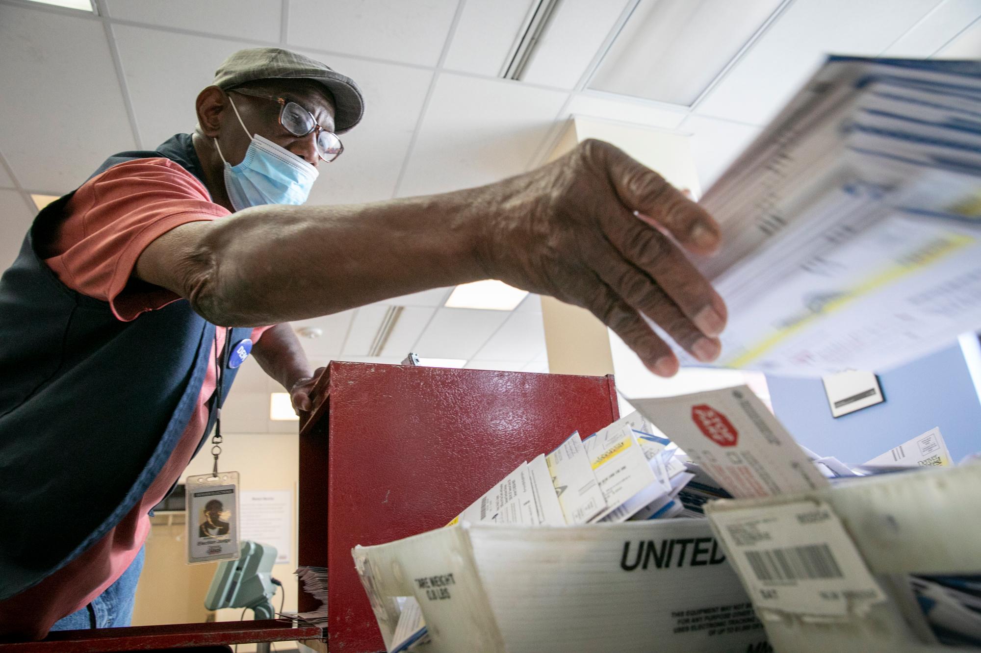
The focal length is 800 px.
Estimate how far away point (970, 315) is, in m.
0.55
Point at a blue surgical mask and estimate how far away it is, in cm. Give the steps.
Position in the image: (267, 173)
Edges: (218, 155), (312, 185)
Apparent size = √((312 − 218)² + (185 − 155)²) = 99 px
True size ≈ 15.4 cm
Depth = focal length × true size ÷ apparent size = 800 × 15.4 ÷ 99 = 124.4 cm
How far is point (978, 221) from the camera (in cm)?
50.4
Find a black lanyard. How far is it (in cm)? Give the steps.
Position in the image: (217, 395)
Edges: (215, 475), (226, 326)
Apparent size = √((226 − 215)² + (475 − 326)²) = 149 px
True size ≈ 20.9 cm
Depth = focal length × true size ÷ apparent size = 800 × 20.9 ÷ 149 = 112.2 cm
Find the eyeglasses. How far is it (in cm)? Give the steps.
Position in the image: (302, 124)
Edges: (233, 88), (340, 153)
Apparent size = √((340 − 233)² + (153 − 88)²) = 125 px
True size ≈ 19.9 cm
Depth = focal length × true size ÷ apparent size = 800 × 19.9 ÷ 125 = 127.4 cm
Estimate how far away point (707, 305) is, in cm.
56.0
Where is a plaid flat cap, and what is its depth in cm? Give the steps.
Position in the image: (292, 69)
Edges: (227, 58), (363, 101)
Apparent size = √((363 − 227)² + (101 − 58)²) = 143 px
True size ≈ 22.2 cm
Depth = focal length × true size ÷ apparent size = 800 × 22.2 ÷ 143 = 124.2 cm
